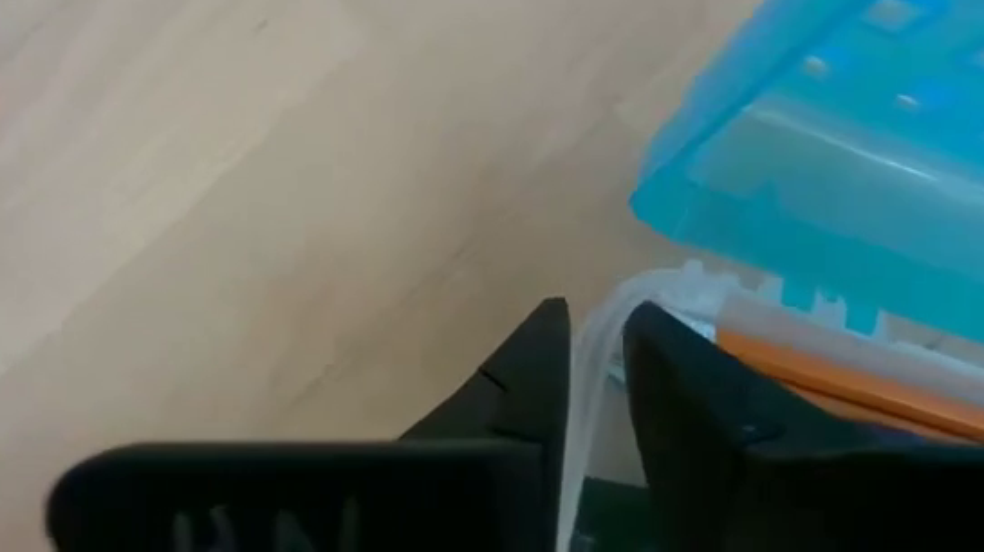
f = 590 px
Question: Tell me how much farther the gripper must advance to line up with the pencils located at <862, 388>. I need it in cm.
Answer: 1.6cm

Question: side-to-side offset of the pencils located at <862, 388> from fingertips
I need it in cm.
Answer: right: 6.3cm

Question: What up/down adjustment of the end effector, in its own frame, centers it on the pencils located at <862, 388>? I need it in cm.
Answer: down: 2.3cm

